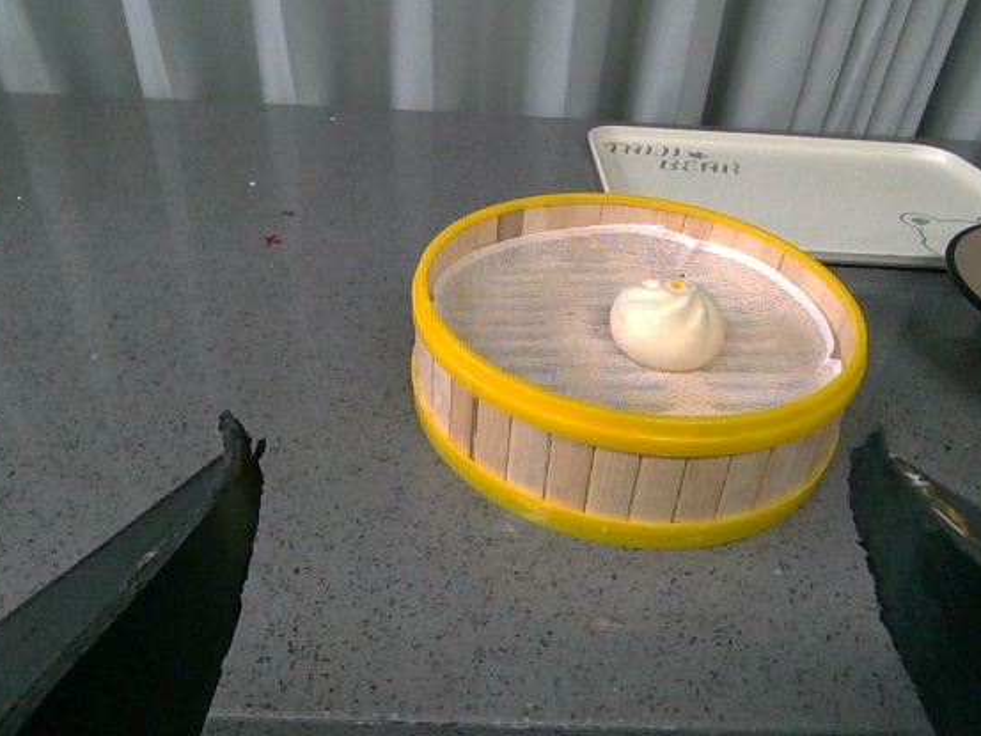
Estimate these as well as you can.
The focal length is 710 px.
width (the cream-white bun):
2.2 in
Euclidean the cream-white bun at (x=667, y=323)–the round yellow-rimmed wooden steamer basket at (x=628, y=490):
3.8 in
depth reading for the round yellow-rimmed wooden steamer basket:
11.0 in
